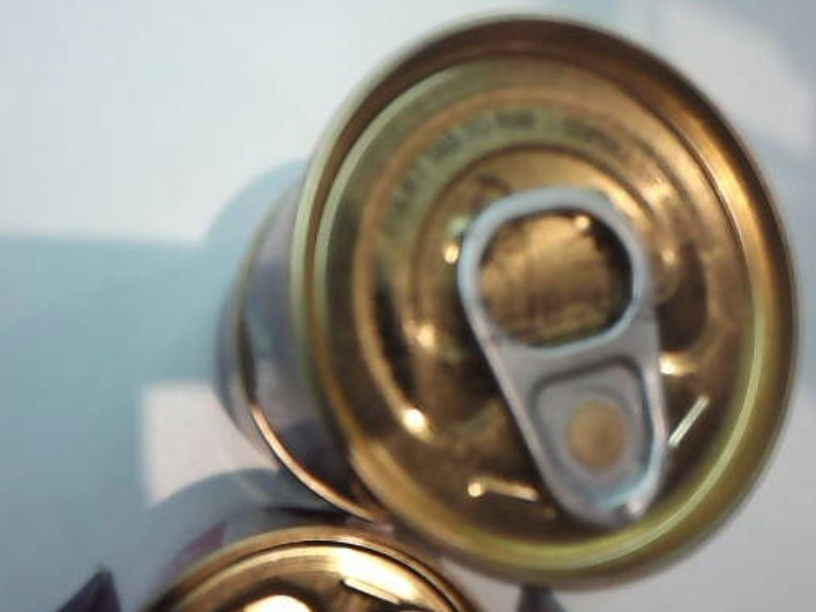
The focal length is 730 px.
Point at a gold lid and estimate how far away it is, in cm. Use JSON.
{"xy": [508, 106], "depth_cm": 7.0}
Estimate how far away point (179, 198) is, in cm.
13.0
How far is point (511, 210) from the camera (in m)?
0.07
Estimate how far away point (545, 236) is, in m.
0.07
